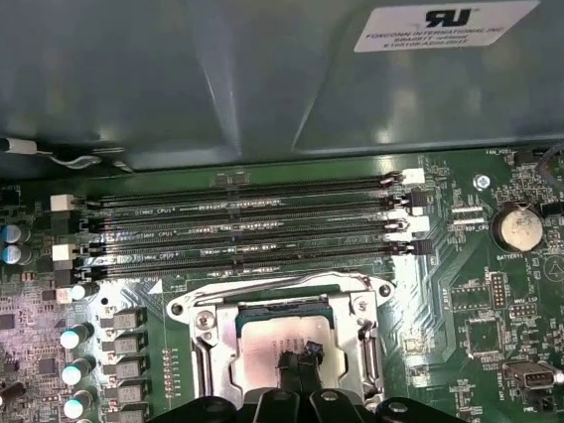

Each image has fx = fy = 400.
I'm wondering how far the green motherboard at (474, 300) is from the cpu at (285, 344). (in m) 0.093 m
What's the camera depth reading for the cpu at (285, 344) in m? 0.172 m
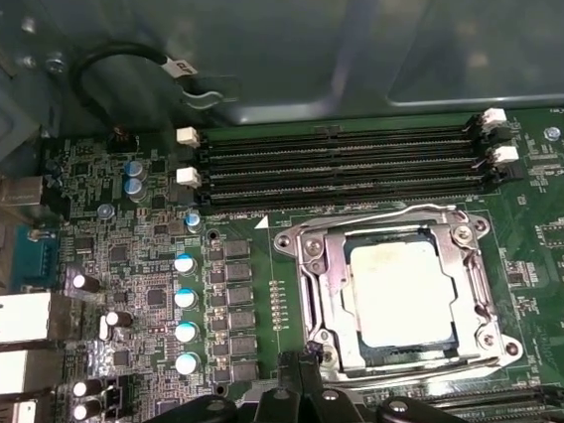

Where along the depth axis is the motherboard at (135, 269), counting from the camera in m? 0.177 m
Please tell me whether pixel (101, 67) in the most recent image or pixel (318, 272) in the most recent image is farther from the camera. pixel (318, 272) in the most recent image
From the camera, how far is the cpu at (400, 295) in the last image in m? 0.171 m
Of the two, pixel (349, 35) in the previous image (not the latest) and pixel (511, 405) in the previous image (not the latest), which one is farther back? pixel (511, 405) in the previous image (not the latest)
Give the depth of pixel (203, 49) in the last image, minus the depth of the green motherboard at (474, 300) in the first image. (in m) -0.030 m
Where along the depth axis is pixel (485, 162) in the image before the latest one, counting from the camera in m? 0.193 m
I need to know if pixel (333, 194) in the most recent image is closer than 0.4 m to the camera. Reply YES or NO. YES
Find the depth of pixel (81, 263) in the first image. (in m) 0.164 m
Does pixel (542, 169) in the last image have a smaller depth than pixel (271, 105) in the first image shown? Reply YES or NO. NO
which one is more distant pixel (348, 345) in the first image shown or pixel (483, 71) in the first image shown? pixel (348, 345) in the first image shown
